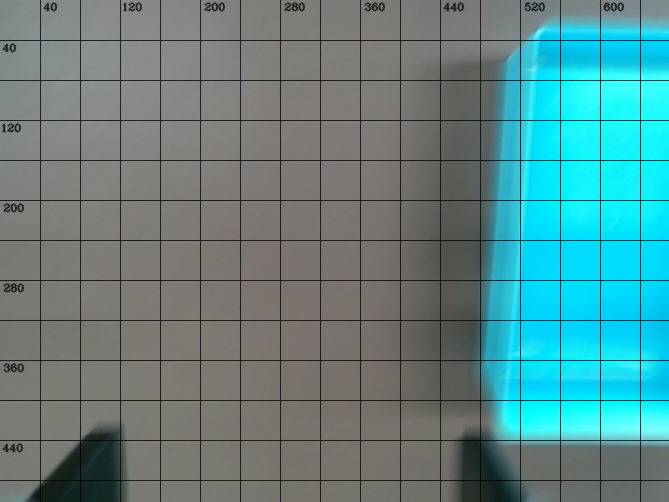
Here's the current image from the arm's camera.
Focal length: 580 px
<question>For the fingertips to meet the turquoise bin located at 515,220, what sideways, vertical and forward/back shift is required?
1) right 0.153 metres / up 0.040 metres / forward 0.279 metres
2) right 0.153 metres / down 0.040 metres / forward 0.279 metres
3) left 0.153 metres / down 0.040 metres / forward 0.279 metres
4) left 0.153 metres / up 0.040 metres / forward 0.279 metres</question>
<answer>1</answer>
